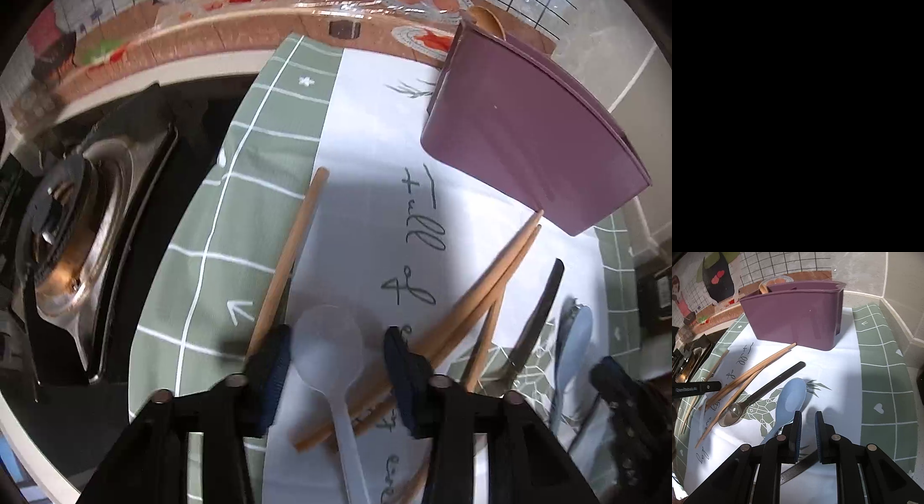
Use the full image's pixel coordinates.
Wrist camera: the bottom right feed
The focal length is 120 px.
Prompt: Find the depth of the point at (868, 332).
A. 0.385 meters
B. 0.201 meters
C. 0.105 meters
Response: B.

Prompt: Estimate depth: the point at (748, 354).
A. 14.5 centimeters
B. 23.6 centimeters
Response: B.

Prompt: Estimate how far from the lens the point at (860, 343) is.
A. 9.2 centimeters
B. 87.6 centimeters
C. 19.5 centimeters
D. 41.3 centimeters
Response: C.

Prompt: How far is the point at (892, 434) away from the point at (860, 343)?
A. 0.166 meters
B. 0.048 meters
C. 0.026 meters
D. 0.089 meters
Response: A.

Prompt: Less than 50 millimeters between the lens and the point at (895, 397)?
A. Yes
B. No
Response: B.

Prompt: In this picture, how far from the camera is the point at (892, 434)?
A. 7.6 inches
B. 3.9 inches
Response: B.

